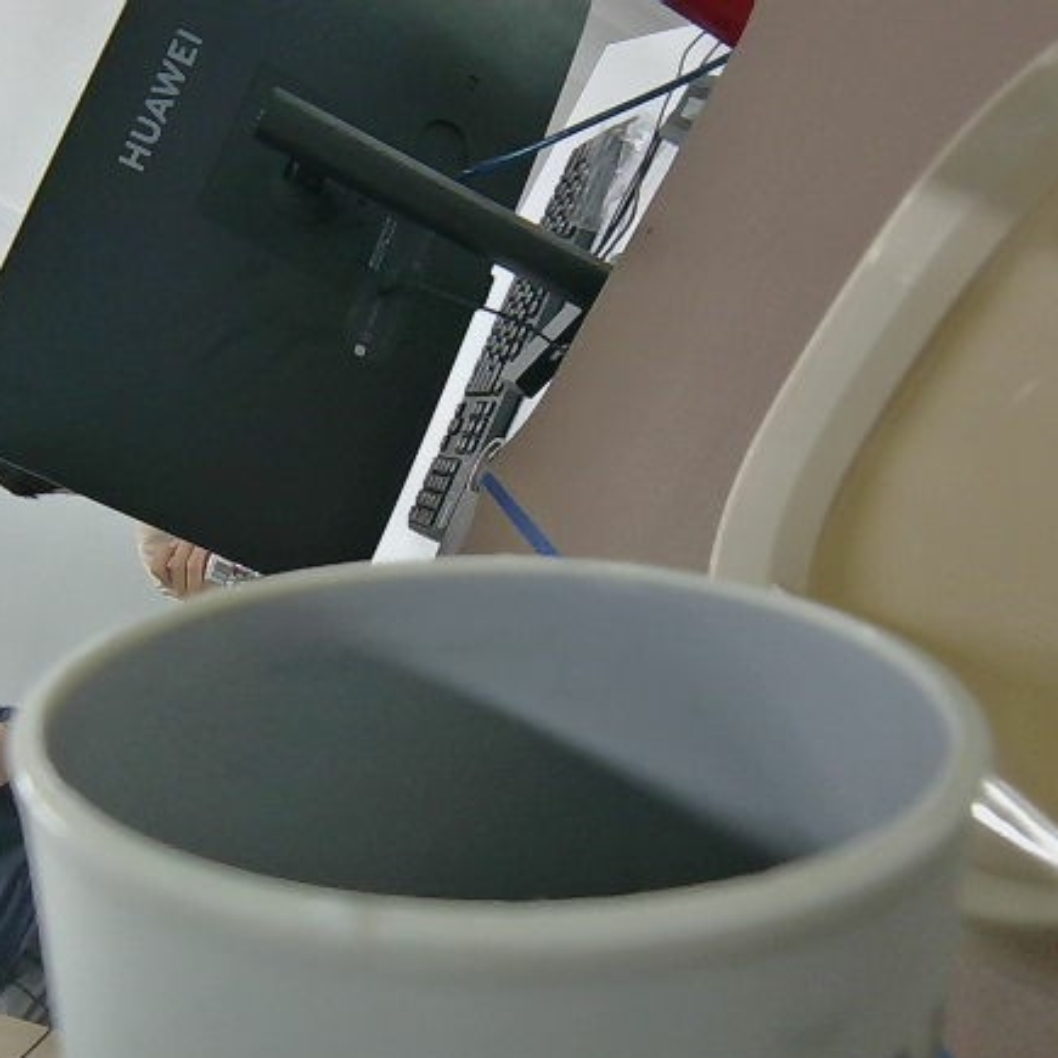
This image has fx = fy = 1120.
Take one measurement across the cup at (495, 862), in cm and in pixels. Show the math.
Actual span ≈ 7.3 cm
Edges: (32, 862), (959, 862)
Span in pixels = 959 - 32 = 927 px
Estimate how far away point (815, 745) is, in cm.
12.4
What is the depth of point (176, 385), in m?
0.776
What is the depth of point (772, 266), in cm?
52.0
